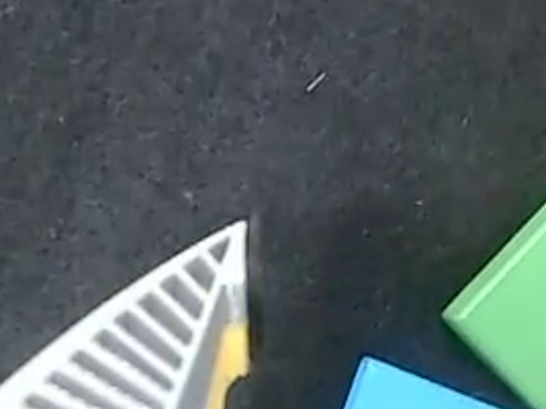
<question>At what distance from the camera does the point at [297, 215] appear? Measure in cm.</question>
<answer>15.7 centimeters</answer>
<question>which of the point at [7, 407] and the point at [148, 160] does the camera see from farther away</question>
<answer>the point at [148, 160]</answer>
<question>How far into the scene is the point at [191, 283], counting from the camera? Measure in cm.</question>
<answer>11.8 centimeters</answer>
<question>Okay, how far behind the point at [142, 371] does the point at [502, 234] sit? Measure in cm.</question>
<answer>5.7 centimeters</answer>
